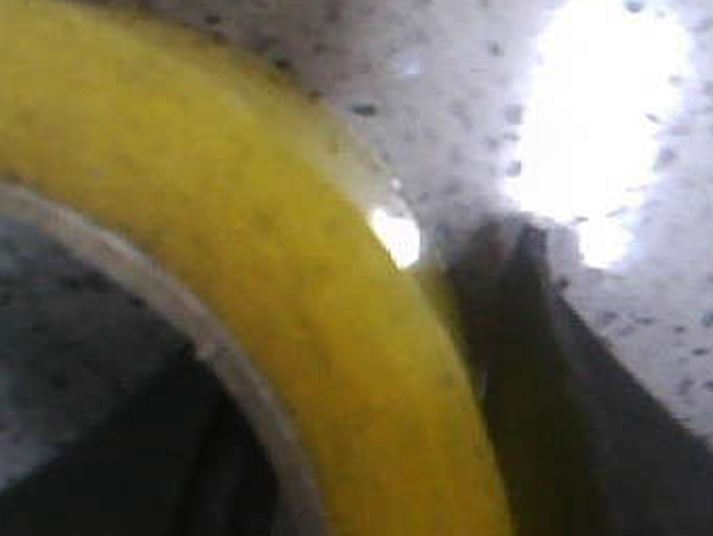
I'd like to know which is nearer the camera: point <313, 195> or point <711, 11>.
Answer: Point <313, 195>
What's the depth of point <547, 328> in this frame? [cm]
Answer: 10.7 cm
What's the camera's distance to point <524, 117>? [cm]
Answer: 12.9 cm
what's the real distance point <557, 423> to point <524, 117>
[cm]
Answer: 4.7 cm
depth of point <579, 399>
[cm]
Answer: 9.2 cm
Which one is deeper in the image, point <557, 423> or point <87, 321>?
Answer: Point <87, 321>
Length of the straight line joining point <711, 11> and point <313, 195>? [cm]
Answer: 6.8 cm
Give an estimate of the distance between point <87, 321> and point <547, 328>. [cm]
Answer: 6.2 cm
